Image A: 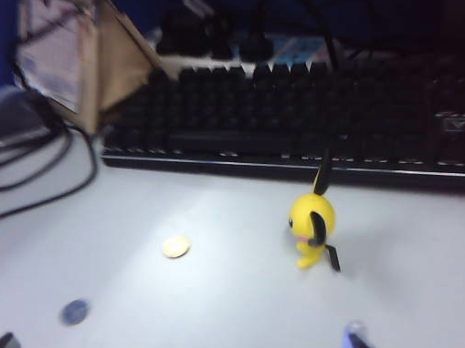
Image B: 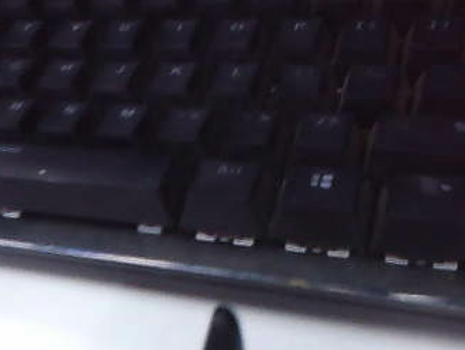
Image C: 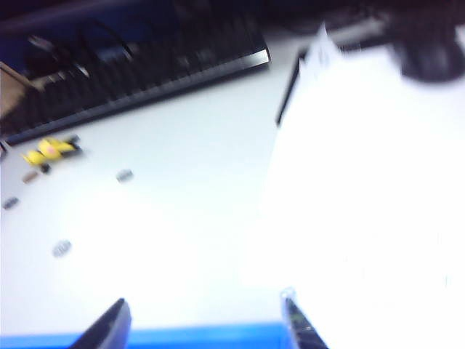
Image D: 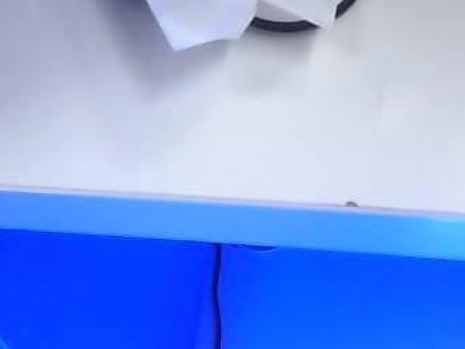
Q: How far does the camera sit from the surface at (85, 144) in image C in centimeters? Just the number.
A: 47.2
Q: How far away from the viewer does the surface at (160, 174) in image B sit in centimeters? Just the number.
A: 16.3
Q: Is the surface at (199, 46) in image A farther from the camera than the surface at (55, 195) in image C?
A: yes
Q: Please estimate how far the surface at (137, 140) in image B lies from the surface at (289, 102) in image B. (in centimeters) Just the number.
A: 4.2
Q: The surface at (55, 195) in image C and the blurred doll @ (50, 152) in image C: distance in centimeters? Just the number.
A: 7.7
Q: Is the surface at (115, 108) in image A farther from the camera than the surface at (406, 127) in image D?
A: yes
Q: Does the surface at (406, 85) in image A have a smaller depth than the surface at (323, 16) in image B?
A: no
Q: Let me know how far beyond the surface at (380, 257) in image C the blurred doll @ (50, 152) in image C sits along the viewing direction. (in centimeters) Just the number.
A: 20.7
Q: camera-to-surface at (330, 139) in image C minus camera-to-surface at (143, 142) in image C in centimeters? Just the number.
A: -9.5
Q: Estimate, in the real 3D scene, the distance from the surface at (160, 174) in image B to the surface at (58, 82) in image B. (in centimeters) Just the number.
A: 5.7
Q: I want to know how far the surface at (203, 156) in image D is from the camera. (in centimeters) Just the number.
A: 21.1
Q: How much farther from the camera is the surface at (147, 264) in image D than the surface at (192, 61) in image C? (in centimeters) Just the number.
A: 13.1
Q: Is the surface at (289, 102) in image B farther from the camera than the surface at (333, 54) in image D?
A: no
